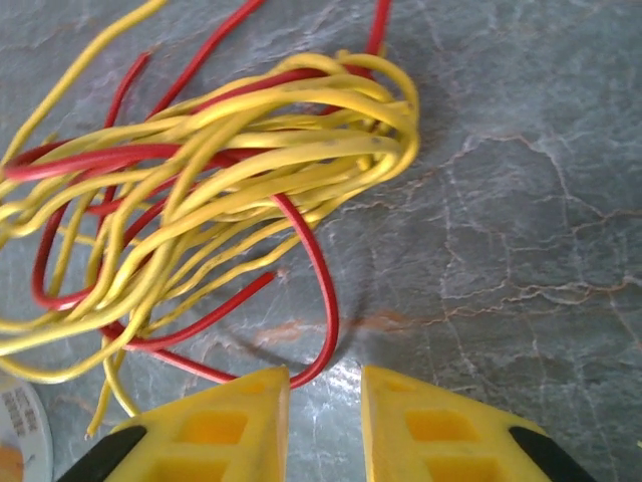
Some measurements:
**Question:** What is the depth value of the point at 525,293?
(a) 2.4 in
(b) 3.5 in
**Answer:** b

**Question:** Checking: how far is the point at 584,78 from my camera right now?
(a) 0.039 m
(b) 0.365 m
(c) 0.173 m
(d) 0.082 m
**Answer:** d

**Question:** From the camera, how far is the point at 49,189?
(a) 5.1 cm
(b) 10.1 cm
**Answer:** b

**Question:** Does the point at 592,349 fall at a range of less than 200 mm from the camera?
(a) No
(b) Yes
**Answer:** b

